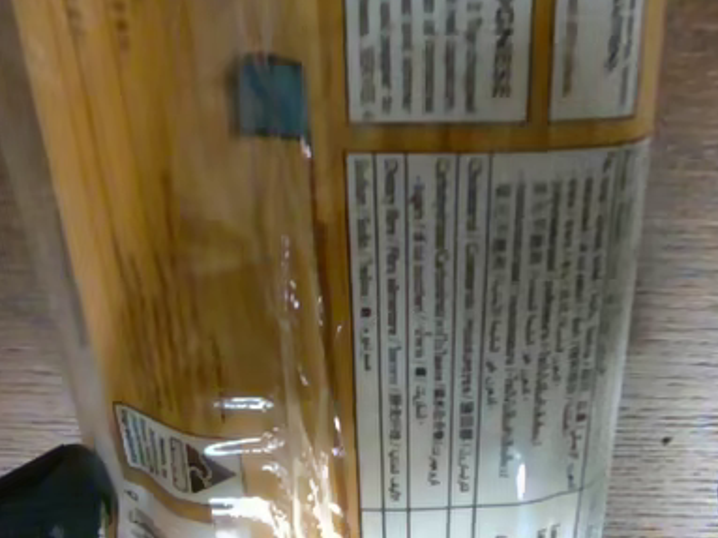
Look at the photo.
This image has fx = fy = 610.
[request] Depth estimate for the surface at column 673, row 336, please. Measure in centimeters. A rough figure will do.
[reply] 10 cm
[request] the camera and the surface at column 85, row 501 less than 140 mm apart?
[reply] yes
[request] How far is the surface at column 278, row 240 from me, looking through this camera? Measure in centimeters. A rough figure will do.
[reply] 7 cm
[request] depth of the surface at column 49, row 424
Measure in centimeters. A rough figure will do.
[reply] 13 cm
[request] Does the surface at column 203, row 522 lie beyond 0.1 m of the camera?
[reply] no
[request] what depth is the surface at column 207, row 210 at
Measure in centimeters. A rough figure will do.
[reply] 7 cm
